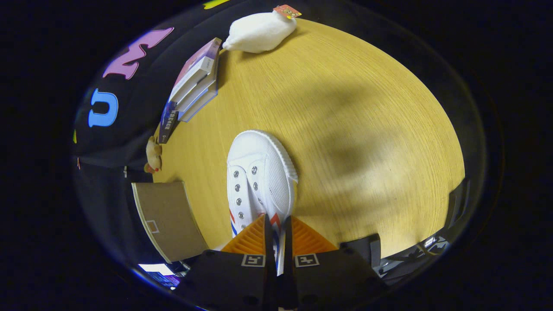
Q1. I wonder if the white shoe near (259, 177) is further away from the camera than the spot at pixel (175, 214).
A1. No.

Q2. Taking depth into account, what's the distance between the wooden table near (367, 129) and the spot at pixel (310, 99)? No need to be exact. Use a full sentence.
A2. In the real scene, the wooden table near (367, 129) and the spot at pixel (310, 99) are separated by 0.09 m, point to point.

Q3. Which one is closer to the lens, the wooden table near (367, 129) or the spot at pixel (209, 130), in this image? Use a full sentence.
A3. In the depth comparison of the wooden table near (367, 129) and the spot at pixel (209, 130), the closer one is the wooden table near (367, 129).

Q4. Estimate depth: the spot at pixel (315, 114). No need to be exact. Use a full sentence.
A4. Relative to the camera, the spot at pixel (315, 114) sits at a depth of 0.17 m.

Q5. How much is the distance from the spot at pixel (378, 122) to the white shoe near (259, 177)? No need to be exact. Use a full sentence.
A5. Going straight from the spot at pixel (378, 122) to the white shoe near (259, 177) covers 0.16 m.

Q6. If I'm looking through this camera, how far away is the spot at pixel (235, 71)? No need to be exact. Use a full sentence.
A6. The distance between the lens and the spot at pixel (235, 71) is 0.27 m.

Q7. Out of the spot at pixel (310, 99) and the spot at pixel (378, 122), which one is the farther away? Use a full sentence.
A7. Between the spot at pixel (378, 122) and the spot at pixel (310, 99), the one that lies farther from the camera is the spot at pixel (310, 99).

